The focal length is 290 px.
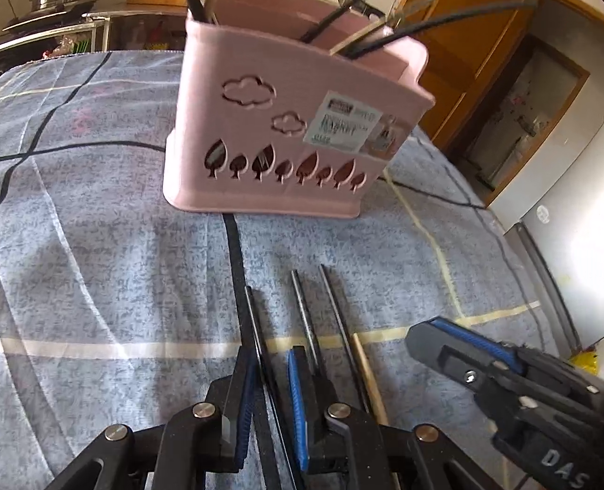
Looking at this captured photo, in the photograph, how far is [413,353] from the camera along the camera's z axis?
0.125 metres

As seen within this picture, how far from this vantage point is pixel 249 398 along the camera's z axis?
0.084 meters

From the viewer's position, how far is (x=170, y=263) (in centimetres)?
13.4

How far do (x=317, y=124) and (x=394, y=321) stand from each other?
0.408 feet

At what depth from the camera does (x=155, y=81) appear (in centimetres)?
26.3

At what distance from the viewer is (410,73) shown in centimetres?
16.8

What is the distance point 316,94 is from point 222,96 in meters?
0.046

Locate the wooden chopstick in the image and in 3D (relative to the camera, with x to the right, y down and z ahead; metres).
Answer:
[365, 369], at (0.035, 0.064, 0.139)

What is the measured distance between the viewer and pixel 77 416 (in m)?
0.073

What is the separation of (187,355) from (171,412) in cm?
2.7

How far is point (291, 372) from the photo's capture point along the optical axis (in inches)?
3.90

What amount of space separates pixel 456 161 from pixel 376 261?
11.193 feet

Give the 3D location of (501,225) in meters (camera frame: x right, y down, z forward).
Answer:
(1.955, -0.251, 2.324)

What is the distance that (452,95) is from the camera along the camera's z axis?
4.461 feet

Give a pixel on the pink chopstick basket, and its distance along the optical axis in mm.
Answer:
[278, 140], 151 mm

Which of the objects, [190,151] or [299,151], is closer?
[190,151]

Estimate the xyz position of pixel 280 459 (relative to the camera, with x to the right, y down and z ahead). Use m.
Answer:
(-0.007, 0.090, 0.096)

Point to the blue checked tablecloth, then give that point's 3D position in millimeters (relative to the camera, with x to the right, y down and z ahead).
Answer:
(67,252), at (-120, 0, 112)

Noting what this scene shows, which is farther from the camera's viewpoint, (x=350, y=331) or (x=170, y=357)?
(x=350, y=331)

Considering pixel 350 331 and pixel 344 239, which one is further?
pixel 344 239
